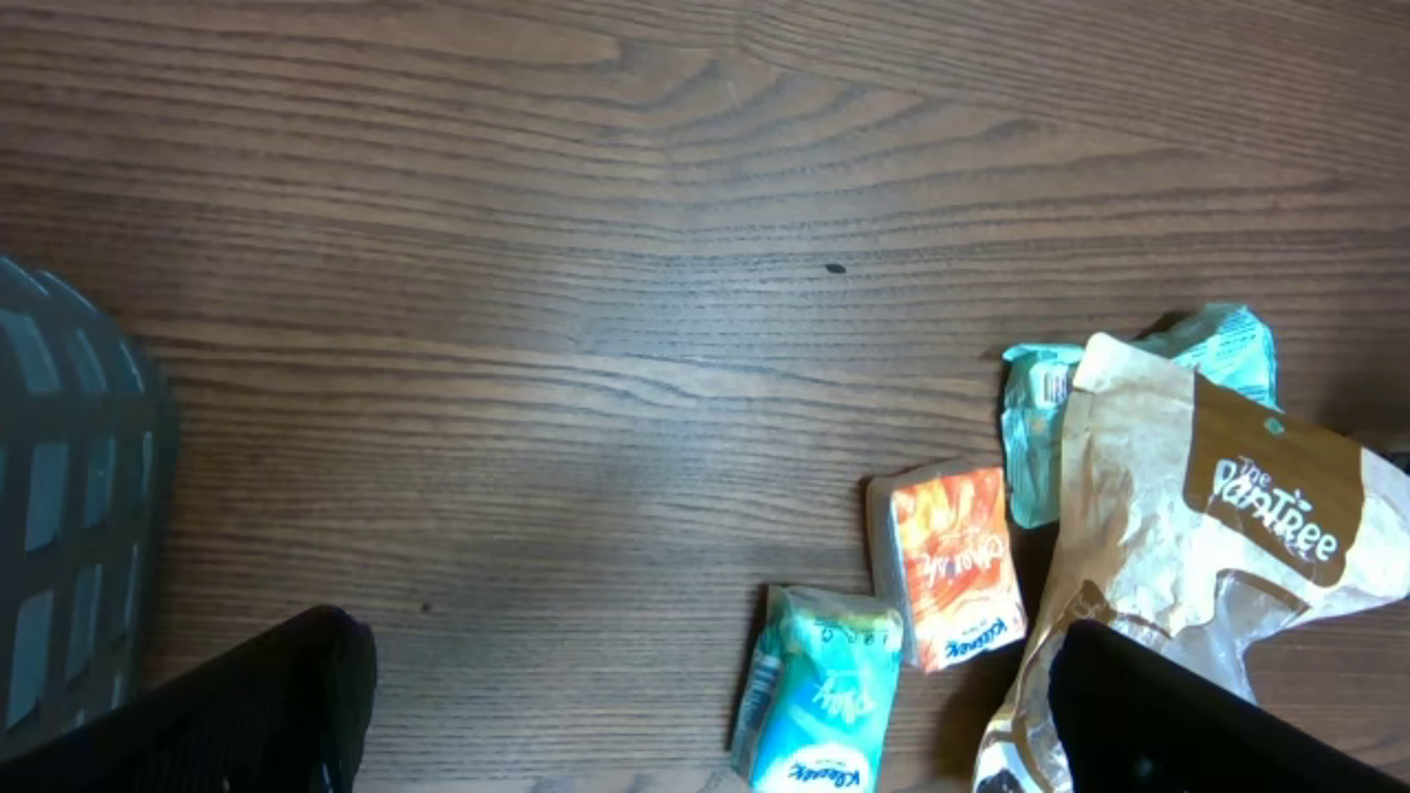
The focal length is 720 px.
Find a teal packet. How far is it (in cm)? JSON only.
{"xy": [825, 670], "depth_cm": 25.8}
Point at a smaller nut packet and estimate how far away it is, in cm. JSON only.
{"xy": [937, 527], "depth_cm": 27.7}
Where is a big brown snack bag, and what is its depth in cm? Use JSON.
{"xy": [1237, 531], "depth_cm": 25.7}
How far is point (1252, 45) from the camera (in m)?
0.344
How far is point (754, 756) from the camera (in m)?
0.269
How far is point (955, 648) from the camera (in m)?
0.280
